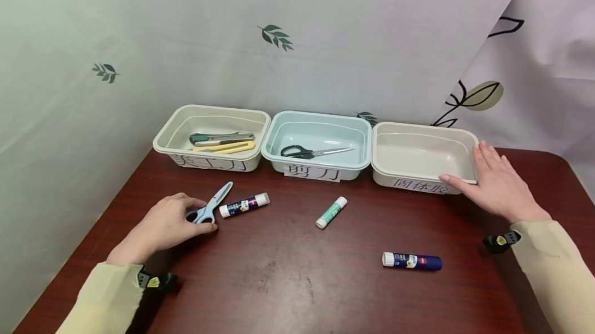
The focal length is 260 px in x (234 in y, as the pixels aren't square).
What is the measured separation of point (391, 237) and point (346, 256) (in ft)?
0.32

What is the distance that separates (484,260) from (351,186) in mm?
285

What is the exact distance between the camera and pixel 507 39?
40.8cm

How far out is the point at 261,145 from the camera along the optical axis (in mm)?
539

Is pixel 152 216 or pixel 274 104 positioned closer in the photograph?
pixel 152 216

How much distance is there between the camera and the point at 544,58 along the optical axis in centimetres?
40.9

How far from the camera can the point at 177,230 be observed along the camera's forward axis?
1.396 feet

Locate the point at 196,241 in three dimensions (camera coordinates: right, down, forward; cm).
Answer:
(-18.5, 15.2, 49.4)

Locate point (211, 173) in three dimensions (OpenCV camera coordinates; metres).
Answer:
(-0.191, 0.017, 0.593)

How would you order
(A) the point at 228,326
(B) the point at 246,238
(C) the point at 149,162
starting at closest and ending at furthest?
(A) the point at 228,326, (B) the point at 246,238, (C) the point at 149,162

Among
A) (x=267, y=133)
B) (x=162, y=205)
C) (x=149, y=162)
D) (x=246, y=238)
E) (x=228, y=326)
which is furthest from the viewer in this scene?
(x=149, y=162)

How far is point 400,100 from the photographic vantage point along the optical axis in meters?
0.55

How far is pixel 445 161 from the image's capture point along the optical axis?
58.5 centimetres

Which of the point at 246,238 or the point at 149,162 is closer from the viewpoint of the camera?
the point at 246,238

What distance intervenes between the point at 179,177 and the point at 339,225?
36.5 cm

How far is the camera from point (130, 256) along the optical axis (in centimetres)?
37.5

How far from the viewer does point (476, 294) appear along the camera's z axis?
409 millimetres

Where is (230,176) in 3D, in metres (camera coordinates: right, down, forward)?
(-0.148, 0.022, 0.589)

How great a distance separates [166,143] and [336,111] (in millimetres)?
386

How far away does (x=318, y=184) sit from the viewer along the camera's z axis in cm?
57.0

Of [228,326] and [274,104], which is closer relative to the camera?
[228,326]

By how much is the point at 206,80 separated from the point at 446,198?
1.960ft

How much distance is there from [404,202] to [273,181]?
28.5 centimetres
